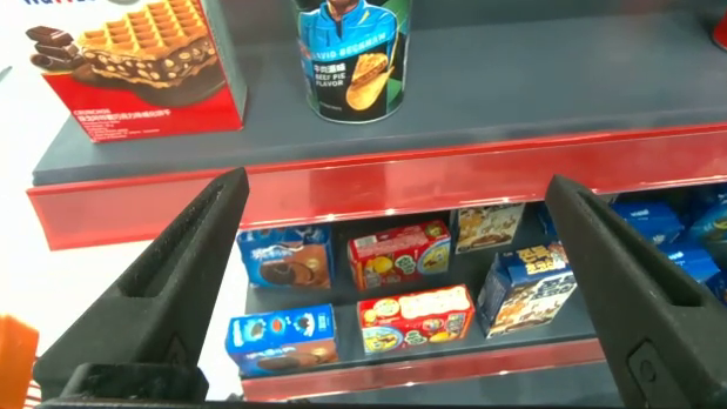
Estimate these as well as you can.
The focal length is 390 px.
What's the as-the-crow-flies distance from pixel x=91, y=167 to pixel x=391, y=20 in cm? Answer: 18.5 cm.
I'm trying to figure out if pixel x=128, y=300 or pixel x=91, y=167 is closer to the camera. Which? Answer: Pixel x=128, y=300.
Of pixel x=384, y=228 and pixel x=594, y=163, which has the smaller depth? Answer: Pixel x=594, y=163.
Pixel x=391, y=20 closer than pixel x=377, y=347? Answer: Yes.
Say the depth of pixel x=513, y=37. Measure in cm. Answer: 30.1 cm.
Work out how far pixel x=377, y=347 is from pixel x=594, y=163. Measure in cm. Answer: 36.4 cm.
